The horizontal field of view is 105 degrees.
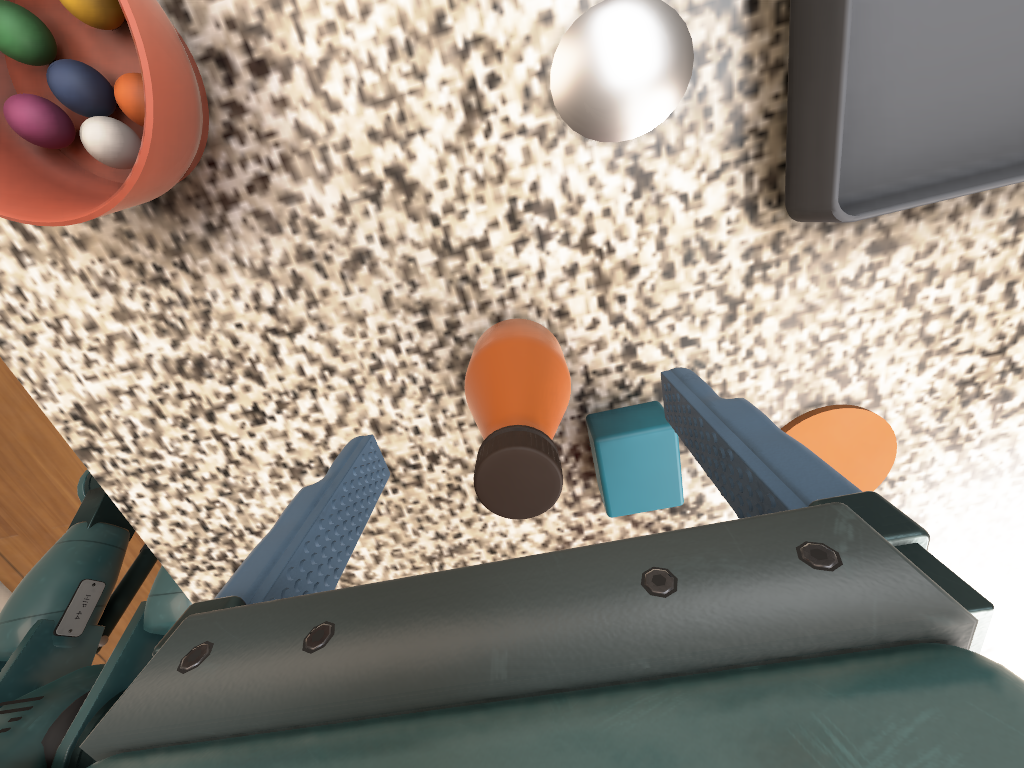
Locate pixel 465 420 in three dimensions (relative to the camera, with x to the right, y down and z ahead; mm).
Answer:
(-29, 23, 242)

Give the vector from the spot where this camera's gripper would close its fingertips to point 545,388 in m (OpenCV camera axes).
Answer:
(0.011, -0.014, 0.005)

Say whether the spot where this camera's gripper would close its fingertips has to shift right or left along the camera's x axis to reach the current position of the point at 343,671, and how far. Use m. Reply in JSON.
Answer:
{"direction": "left", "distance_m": 0.025}

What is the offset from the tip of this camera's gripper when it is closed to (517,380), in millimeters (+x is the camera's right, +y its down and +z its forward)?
(0, -18, 3)

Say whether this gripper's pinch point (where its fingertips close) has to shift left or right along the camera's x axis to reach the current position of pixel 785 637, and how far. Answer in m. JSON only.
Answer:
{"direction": "right", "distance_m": 0.029}

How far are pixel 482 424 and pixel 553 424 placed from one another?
27mm

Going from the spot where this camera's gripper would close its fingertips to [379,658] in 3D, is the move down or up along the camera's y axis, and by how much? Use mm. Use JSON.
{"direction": "down", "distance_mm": 21}

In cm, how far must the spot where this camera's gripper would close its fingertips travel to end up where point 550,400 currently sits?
1.7

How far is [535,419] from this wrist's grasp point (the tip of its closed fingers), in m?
0.01

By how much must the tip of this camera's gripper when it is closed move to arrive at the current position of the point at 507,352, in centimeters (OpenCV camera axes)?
(-0.4, -3.0, 1.9)

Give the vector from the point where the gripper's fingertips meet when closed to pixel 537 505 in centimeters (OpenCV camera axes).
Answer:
(0.6, 2.2, -2.8)

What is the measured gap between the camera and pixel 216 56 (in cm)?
17.3

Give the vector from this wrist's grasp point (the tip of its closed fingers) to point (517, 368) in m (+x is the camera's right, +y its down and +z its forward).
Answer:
(0.000, -0.023, 0.009)

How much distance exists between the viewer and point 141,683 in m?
0.06

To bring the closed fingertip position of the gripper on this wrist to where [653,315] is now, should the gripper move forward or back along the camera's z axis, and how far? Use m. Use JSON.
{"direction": "forward", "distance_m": 0.064}

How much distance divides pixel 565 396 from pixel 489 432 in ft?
0.15

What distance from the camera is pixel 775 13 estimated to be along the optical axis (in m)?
0.17

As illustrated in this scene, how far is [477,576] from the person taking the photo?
6.2 centimetres

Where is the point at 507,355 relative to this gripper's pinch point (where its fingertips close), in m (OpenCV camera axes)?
(-0.004, -0.028, 0.017)

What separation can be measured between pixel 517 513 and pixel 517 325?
0.10m
